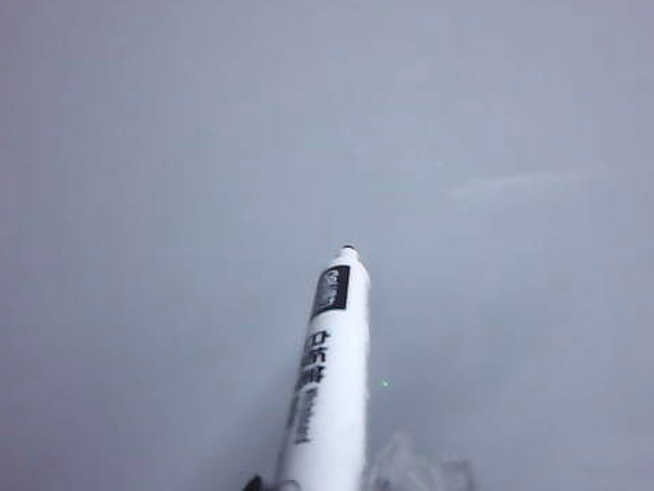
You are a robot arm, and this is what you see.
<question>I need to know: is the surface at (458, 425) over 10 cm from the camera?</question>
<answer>Yep.</answer>
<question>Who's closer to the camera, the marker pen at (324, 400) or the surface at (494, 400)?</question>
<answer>Pretty sure it's the marker pen at (324, 400).</answer>
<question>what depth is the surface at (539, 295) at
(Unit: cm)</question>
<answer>About 22.0 cm.</answer>
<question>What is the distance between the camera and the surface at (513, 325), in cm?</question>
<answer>I'd estimate 22.4 cm.</answer>
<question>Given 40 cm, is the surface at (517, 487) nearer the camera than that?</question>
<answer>Yep.</answer>
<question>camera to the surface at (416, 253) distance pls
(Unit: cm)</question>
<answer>22.9 cm, roughly.</answer>
